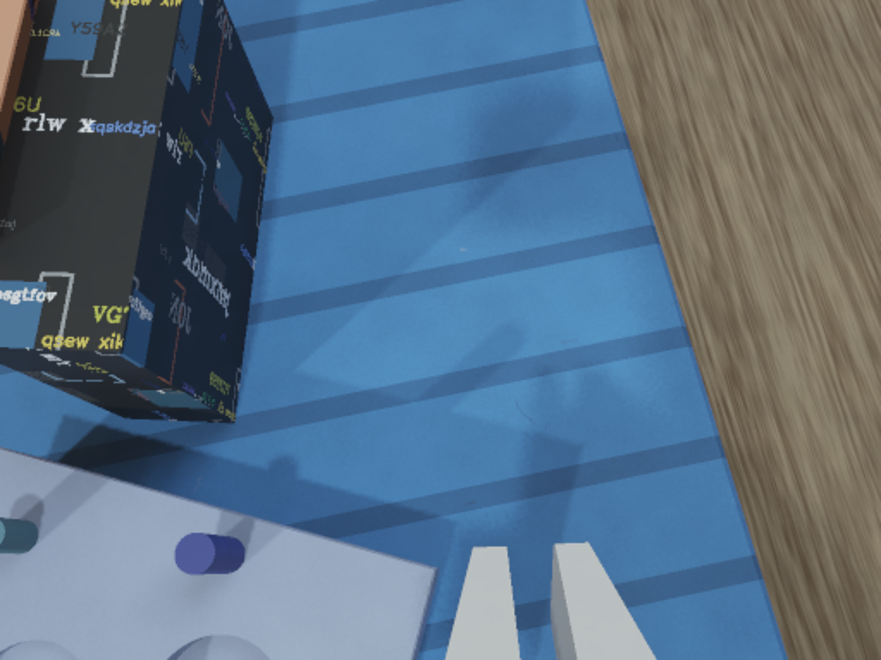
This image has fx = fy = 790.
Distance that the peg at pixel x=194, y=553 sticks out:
25 mm
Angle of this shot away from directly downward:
17 degrees
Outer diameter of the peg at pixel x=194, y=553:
9 mm
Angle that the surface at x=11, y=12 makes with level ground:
24 degrees
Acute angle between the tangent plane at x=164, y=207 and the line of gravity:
0 degrees
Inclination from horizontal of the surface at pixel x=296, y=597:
0 degrees
